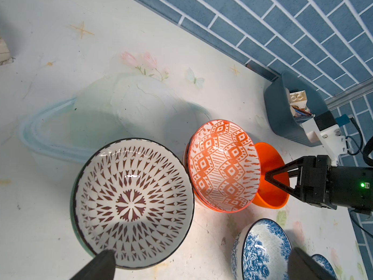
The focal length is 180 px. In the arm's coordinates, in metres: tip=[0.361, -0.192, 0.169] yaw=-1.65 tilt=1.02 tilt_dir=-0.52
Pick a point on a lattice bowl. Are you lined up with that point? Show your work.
Lattice bowl: pixel (132, 203)
Where the gripper would land, going straight down: (134, 242)
Gap right in the image: about -0.003 m
Gap up in the image: about 0.038 m
Image right, in the arm's axes = (cos(yaw), sin(yaw)) = (cos(-1.65), sin(-1.65)) = (-0.079, -0.997)
Image up, in the arm's axes = (-sin(yaw), cos(yaw)) = (0.997, -0.079)
Move = gap right * image right + gap up * image up = -0.003 * (-0.079, -0.997) + 0.038 * (0.997, -0.079) = (0.038, 0.000) m
Target = tip + move = (0.361, -0.192) + (0.038, 0.000) = (0.399, -0.192) m
Length of the move = sqrt(0.038^2 + 0.000^2) = 0.038 m
Lined up (within 0.02 m)? 0.038 >= 0.02, so no
